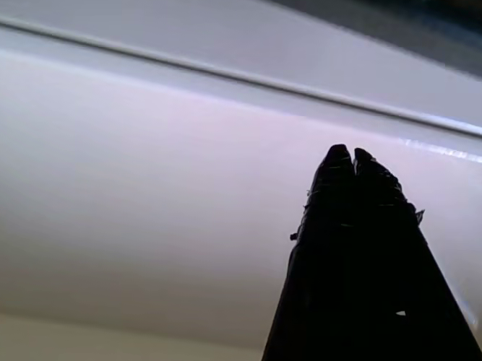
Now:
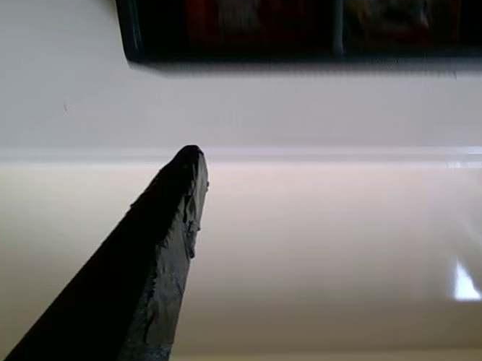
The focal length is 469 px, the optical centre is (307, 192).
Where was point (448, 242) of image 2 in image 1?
[441, 253]
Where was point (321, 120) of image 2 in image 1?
[364, 63]
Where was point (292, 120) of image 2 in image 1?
[324, 53]
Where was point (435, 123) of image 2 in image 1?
out of view
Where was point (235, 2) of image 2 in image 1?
out of view
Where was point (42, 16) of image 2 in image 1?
out of view
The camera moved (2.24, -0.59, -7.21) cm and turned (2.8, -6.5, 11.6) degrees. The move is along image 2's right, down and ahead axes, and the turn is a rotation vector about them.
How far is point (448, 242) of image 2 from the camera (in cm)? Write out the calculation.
Same point in image 1: (441, 253)
Lens distortion: small
Corrected for the turn = (441, 253) rotated by (-2.8, 6.5, -11.6) degrees = (514, 244)
Disparity in x = 514 - 448 = 66 px
Pixels from centre = 514 - 307 = 207 px
Depth = (focal length × move right - pixels from centre × move ahead) / disparity = (469 × 2.24 - 207 × (-7.21)) / 66 = (1050.56 - (-1492.47)) / 66 = 2543.03 / 66 = 38.5 cm
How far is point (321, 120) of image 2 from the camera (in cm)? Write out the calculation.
Same point in image 1: (364, 63)
Lens distortion: small
Corrected for the turn = (364, 63) rotated by (-2.8, 6.5, -11.6) degrees = (392, 71)
Disparity in x = 392 - 321 = 71 px
Pixels from centre = 392 - 307 = 85 px
Depth = (focal length × move right - pixels from centre × move ahead) / disparity = (469 × 2.24 - 85 × (-7.21)) / 71 = (1050.56 - (-612.85)) / 71 = 1663.41 / 71 = 23.4 cm
